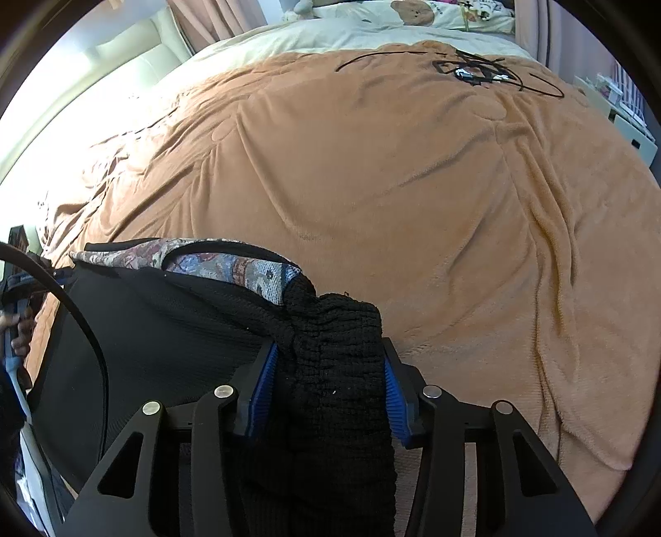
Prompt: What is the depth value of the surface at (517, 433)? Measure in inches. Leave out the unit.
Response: 2.0

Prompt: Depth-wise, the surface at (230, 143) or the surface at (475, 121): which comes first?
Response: surface at (475, 121)

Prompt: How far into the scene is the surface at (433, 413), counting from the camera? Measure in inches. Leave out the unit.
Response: 2.6

